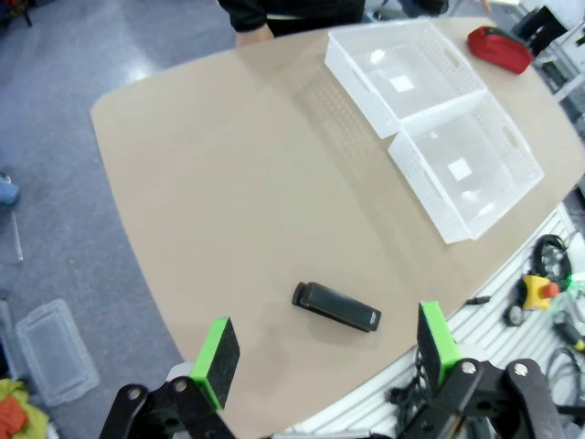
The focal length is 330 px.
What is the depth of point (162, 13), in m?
1.722
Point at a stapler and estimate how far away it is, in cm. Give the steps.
Pixel: (335, 306)
Endpoints: (295, 290), (378, 322)
Size in the image = √((378 − 295)² + (322 − 290)²) = 89 px
Real size ≈ 12.0 cm
Depth = focal length × real size ÷ size in the image = 330 × 12.0 ÷ 89 = 44.5 cm
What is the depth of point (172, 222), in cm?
44.6
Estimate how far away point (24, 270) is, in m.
1.173
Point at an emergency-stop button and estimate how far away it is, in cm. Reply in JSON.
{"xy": [544, 291], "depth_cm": 61.3}
